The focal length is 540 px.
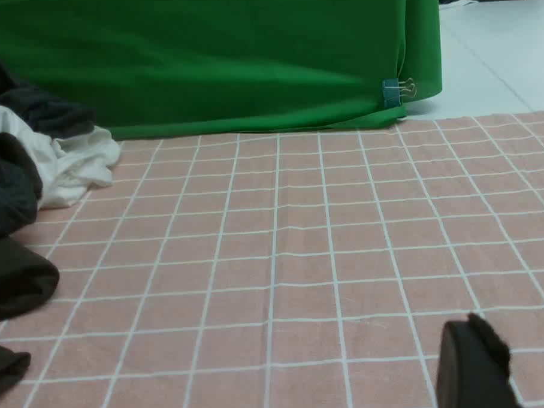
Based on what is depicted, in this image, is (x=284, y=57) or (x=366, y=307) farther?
(x=284, y=57)

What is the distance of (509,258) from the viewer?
36.6 cm

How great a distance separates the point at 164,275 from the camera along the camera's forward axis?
40.4cm

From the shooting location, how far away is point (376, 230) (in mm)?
418

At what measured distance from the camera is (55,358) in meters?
0.345

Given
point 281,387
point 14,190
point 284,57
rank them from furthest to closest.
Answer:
point 284,57 → point 14,190 → point 281,387

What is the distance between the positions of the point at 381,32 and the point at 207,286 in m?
0.356

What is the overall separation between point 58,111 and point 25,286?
20.8 cm

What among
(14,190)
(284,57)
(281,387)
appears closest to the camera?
(281,387)

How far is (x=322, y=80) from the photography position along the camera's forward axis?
2.004 feet

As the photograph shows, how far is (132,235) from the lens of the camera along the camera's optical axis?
462 mm

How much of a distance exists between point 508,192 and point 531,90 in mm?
269

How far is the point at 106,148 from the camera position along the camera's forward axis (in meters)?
0.563

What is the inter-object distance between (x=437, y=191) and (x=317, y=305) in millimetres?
176

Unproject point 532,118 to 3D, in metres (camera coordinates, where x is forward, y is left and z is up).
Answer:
(0.569, -0.280, 0.092)

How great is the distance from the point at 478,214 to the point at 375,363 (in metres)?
0.182

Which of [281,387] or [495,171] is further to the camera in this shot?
[495,171]

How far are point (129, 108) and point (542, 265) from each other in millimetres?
470

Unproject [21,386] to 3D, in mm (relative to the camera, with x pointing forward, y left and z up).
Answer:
(329, 145, -107)

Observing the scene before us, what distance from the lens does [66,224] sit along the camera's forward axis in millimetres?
492

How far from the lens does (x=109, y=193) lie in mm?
536

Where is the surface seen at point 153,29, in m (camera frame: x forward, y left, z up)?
(0.598, 0.125, 0.185)

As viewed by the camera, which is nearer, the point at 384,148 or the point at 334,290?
the point at 334,290
